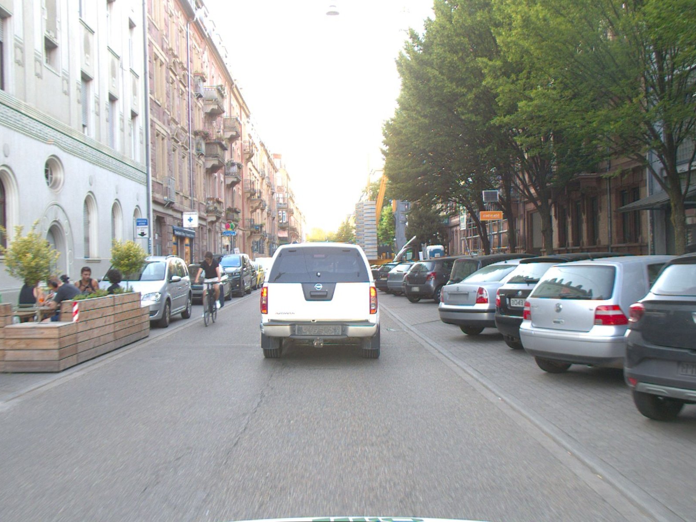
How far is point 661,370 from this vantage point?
5966 millimetres

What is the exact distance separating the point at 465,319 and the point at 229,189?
45.9m

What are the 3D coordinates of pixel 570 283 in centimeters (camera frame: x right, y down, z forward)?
(268, 26, 853)

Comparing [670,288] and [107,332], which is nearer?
[670,288]

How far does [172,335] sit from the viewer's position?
574 inches

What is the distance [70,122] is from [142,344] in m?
11.1

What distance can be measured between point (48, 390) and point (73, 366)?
177 cm

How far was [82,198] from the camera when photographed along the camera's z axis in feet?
72.9

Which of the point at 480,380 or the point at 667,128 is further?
the point at 667,128

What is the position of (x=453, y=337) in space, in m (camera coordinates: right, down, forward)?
(2.08, 1.45, 14.01)

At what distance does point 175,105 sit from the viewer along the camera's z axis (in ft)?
122

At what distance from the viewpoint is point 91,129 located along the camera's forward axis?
23757mm

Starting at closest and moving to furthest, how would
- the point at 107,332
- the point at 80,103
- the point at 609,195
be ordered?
the point at 107,332
the point at 80,103
the point at 609,195

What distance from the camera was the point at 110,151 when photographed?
25163 millimetres

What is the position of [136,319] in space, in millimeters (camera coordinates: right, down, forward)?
(-4020, 1054, 13263)

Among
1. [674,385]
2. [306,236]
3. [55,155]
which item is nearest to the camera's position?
[674,385]

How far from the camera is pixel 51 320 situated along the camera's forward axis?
11504 mm

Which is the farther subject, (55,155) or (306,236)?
(55,155)

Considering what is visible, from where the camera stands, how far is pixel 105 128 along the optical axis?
24724mm

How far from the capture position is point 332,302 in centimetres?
1002

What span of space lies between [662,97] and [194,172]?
96.1ft

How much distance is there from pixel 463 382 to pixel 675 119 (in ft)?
28.9

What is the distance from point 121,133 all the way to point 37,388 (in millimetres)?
20165
